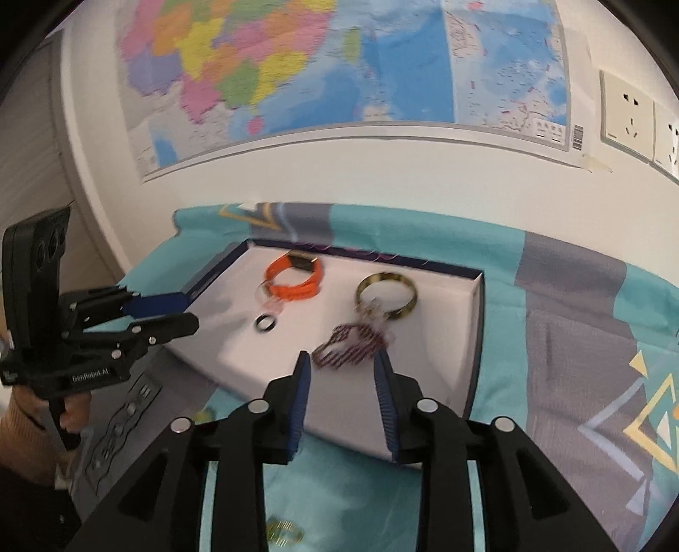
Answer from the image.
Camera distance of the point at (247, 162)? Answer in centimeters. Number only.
36.7
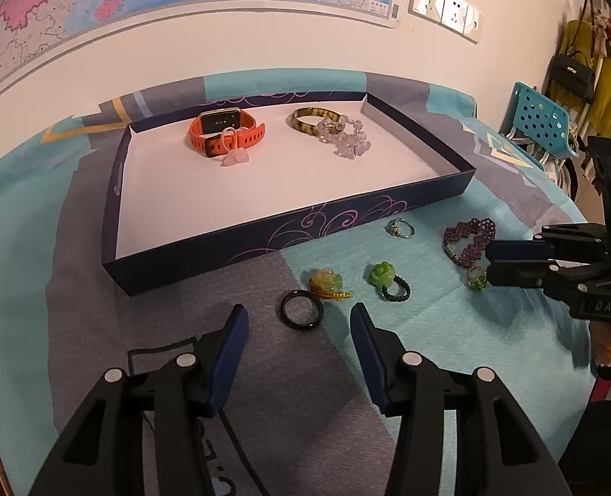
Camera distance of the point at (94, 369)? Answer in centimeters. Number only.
9.1
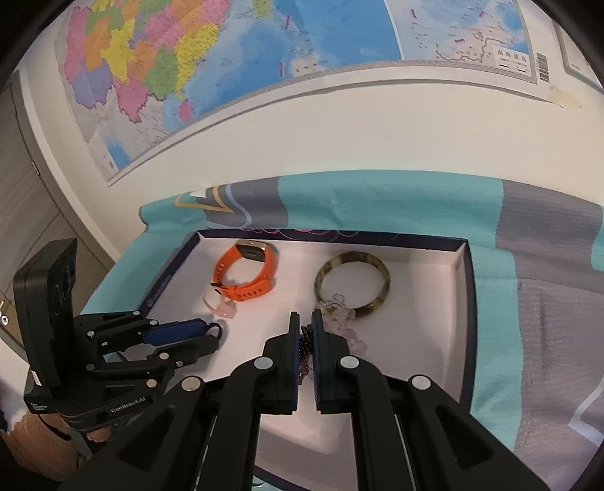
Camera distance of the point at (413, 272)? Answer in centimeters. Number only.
17.4
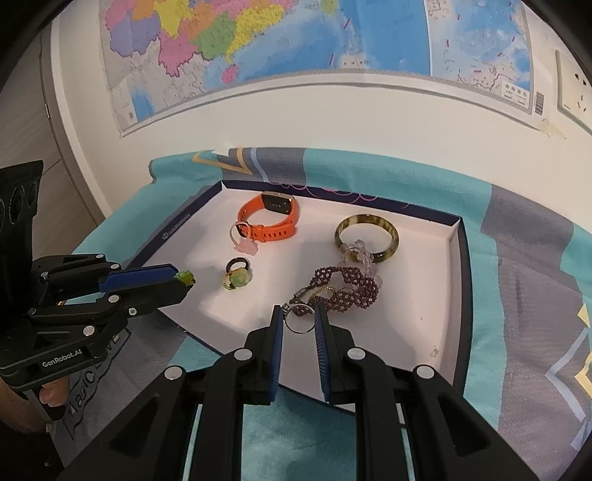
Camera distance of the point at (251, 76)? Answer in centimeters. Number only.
24.6
